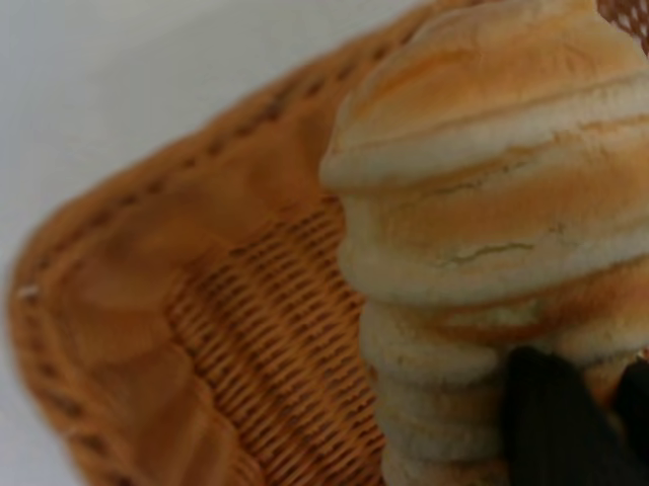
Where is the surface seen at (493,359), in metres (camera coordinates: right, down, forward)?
(0.027, 0.019, 0.105)

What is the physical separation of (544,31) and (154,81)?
0.748 feet

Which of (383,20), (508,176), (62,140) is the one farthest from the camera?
(383,20)

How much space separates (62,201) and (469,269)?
224 millimetres

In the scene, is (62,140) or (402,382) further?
(62,140)

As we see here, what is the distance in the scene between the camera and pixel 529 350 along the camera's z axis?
105mm

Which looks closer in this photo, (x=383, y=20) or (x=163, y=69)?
(x=163, y=69)

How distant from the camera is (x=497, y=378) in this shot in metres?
0.106

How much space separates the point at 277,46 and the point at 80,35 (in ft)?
0.293

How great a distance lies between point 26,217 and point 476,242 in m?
0.231

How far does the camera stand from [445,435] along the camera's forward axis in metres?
0.112

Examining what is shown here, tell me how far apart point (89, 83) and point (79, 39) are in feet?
0.067

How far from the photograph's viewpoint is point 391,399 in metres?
0.115

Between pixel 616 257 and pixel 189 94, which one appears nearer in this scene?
pixel 616 257

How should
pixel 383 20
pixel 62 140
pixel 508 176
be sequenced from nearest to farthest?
pixel 508 176 → pixel 62 140 → pixel 383 20

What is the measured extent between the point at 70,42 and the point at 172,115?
0.180ft

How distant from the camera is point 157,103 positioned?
288 millimetres

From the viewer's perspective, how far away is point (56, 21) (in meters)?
0.283

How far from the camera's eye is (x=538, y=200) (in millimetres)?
99

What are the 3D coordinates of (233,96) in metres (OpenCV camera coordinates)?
(-0.046, -0.073, 0.295)

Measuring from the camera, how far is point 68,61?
28.2cm

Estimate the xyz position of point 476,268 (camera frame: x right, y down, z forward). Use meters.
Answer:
(0.023, 0.003, 0.101)

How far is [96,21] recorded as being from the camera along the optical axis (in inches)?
11.27
